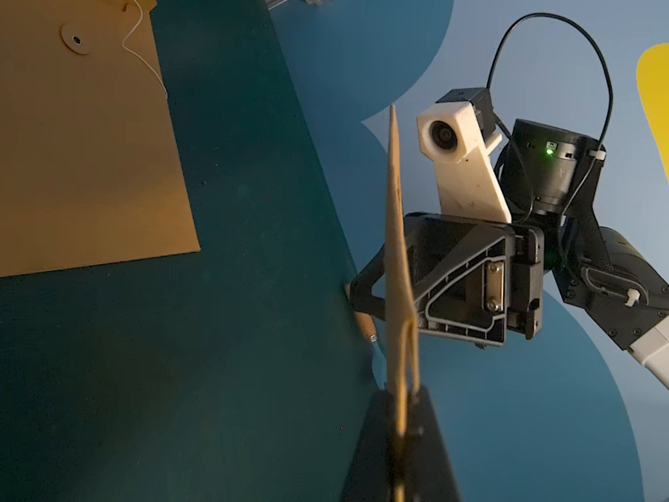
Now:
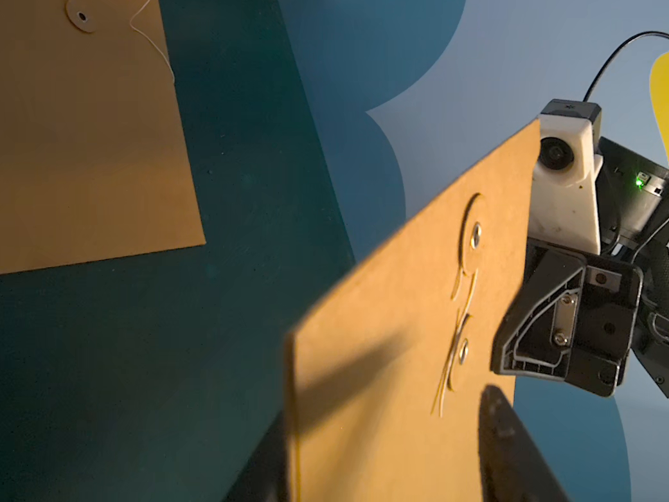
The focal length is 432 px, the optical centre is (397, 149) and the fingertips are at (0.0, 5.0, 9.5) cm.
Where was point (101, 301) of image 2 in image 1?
[97, 303]
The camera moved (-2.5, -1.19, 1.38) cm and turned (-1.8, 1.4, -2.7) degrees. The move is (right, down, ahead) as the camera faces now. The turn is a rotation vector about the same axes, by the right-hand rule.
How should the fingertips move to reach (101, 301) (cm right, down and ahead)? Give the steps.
In image 1: (97, 303)
Lens distortion: small
With the camera's turn undone = (97, 303) rotated by (1.8, -1.4, 2.7) degrees = (78, 276)
Parallax in y = 276 - 301 = -25 px
Pixels from centre = 276 - 149 = 127 px
Depth = (focal length · move down - pixels from centre · move ahead) / parallax = (432 · (-1.19) - 127 · 1.38) / (-25) = (-514.08 - 175.26) / (-25) = -689.34 / (-25) = 27.6 cm
Right of the camera ≈ -18.9 cm
Down from the camera ≈ 8.9 cm
From the fingertips = (right, down, depth) - fingertips = (-18.9, 8.9, 27.6) - (0.0, 5.0, 9.5) = (-18.9, 3.9, 18.1) cm
Would closing now pinch that exact spot? no
